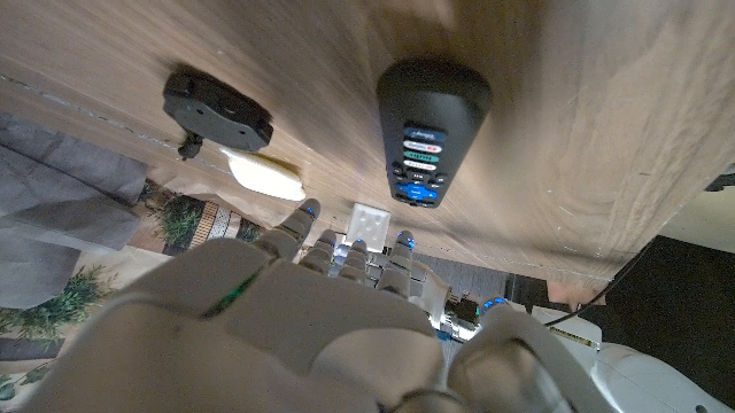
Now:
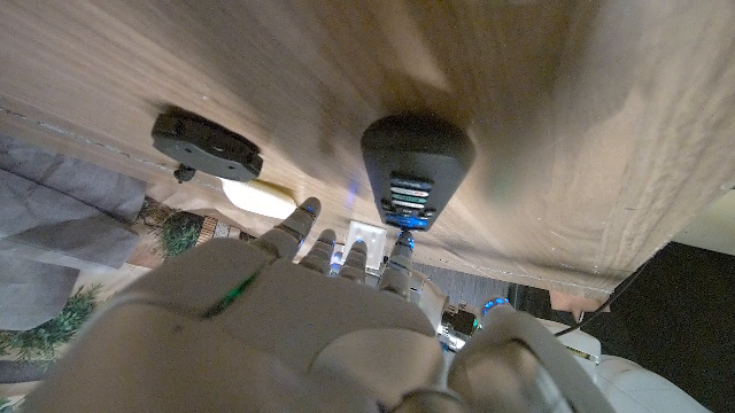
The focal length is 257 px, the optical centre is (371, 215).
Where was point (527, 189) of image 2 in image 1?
[542, 154]
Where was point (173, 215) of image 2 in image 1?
[175, 198]
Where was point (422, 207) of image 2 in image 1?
[433, 169]
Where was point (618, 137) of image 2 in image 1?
[644, 82]
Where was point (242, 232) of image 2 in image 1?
[243, 218]
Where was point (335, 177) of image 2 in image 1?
[344, 151]
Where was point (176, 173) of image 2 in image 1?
[180, 150]
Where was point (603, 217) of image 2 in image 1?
[615, 186]
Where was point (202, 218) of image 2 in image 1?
[203, 203]
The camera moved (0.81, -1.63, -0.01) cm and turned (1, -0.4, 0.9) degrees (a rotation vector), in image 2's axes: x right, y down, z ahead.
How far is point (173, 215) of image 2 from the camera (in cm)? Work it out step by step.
Match in image 1: (175, 198)
Lens distortion: small
With the camera's turn undone = (175, 198) rotated by (-1, 0.4, -0.9) degrees = (178, 206)
Parallax in y = 206 - 215 = -9 px, too small to triangulate
Estimated depth ≈ 56.0 cm
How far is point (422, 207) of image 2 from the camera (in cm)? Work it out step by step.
Match in image 1: (433, 169)
Lens distortion: small
With the camera's turn undone = (433, 169) rotated by (-1, 0.4, -0.9) degrees = (434, 173)
Parallax in y = 173 - 207 = -34 px
Pixels from centre = 173 - 215 = -42 px
Depth = (focal length * move down - pixels from centre * move ahead) / parallax = (257 * (-1.63) - (-42) * (-0.01)) / (-34) = (-418.91 - 0.42) / (-34) = -419.33 / (-34) = 12.3 cm
